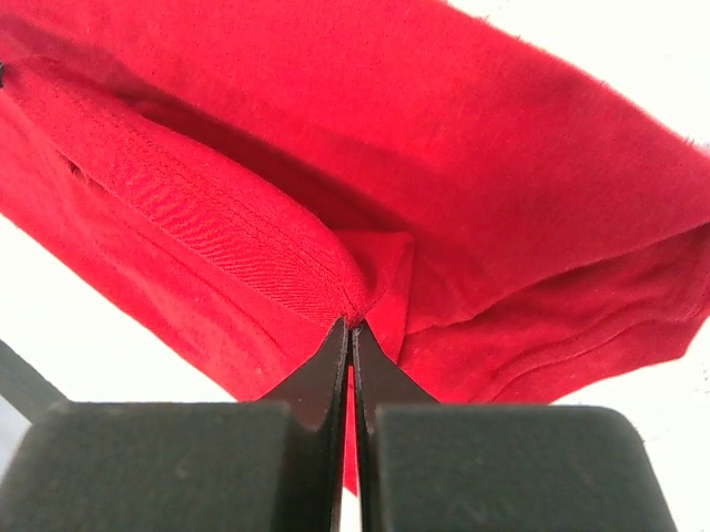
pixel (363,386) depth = 8.9 cm.
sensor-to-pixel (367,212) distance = 18.6 cm.
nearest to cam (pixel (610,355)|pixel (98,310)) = Pixel (610,355).
